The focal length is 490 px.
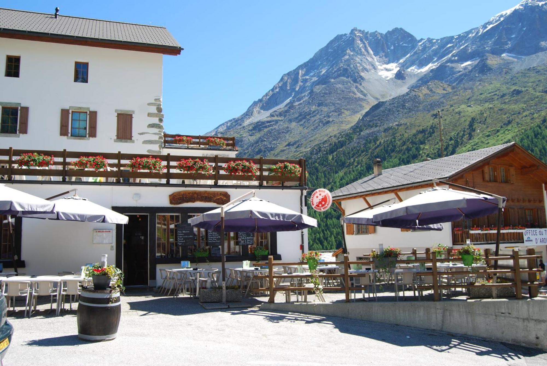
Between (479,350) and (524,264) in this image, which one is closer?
(479,350)

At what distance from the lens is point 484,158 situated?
19.9 meters

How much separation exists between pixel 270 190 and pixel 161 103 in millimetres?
7690

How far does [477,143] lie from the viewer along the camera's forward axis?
2484 inches

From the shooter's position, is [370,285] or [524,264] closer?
[524,264]

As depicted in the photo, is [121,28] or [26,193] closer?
[26,193]

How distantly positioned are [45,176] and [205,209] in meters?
4.14

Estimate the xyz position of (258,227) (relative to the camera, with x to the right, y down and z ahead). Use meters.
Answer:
(-0.37, 1.11, 12.23)

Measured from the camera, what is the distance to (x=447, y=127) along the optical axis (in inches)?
2960

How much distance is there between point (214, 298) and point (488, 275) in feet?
19.2

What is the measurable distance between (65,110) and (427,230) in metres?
13.8

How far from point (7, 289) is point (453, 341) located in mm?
8082

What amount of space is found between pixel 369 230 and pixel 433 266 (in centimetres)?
1310

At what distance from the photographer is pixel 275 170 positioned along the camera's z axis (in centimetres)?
1391

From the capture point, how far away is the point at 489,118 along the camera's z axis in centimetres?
7325

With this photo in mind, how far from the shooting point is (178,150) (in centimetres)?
2491

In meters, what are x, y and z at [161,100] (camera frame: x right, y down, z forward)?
(-4.40, -3.23, 19.31)

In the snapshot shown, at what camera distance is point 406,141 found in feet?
229

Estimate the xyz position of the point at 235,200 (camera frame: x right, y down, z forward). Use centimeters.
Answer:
(-85, 39, 1091)

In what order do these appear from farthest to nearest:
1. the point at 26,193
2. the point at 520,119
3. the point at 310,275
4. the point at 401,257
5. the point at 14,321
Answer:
the point at 520,119 > the point at 401,257 > the point at 26,193 > the point at 310,275 > the point at 14,321

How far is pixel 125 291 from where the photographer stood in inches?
487

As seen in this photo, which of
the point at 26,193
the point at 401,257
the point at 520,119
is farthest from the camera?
the point at 520,119

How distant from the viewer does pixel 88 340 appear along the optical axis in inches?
267
